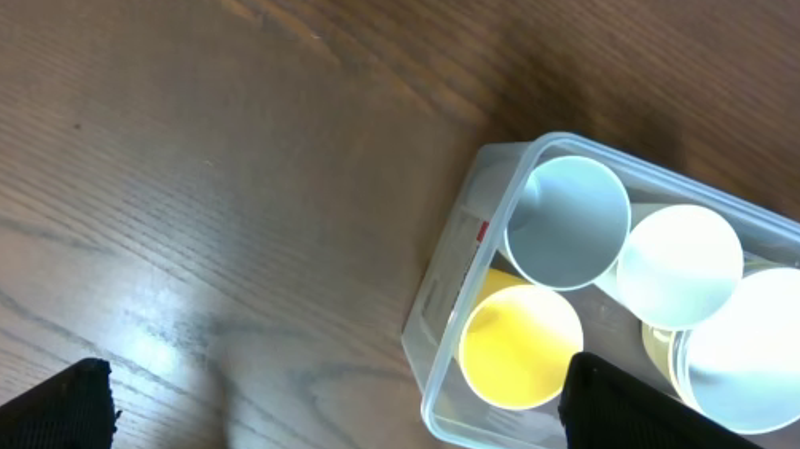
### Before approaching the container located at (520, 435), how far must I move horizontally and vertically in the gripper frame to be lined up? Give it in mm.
124 mm to the right and 210 mm down

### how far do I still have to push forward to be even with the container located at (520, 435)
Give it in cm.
16.0 cm

